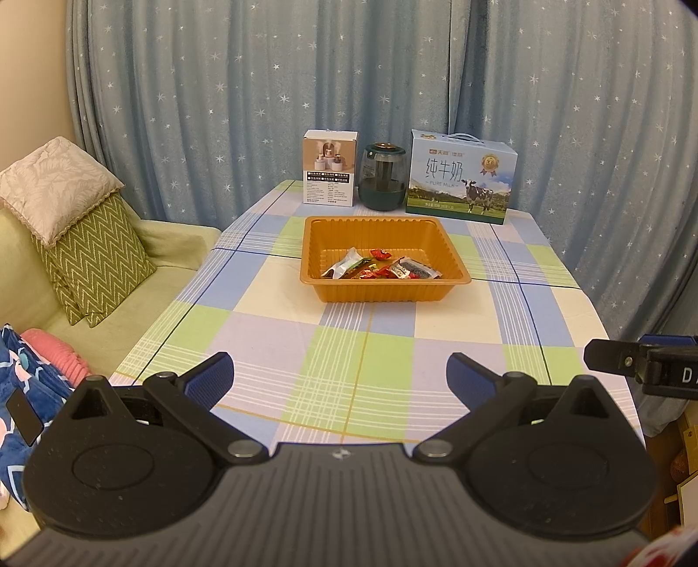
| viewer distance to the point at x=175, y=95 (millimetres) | 966 |
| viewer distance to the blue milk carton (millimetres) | 760 |
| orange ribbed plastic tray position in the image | x=384, y=290 |
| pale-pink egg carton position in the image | No pale-pink egg carton visible |
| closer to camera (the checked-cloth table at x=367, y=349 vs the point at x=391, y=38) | checked-cloth table at x=367, y=349 |
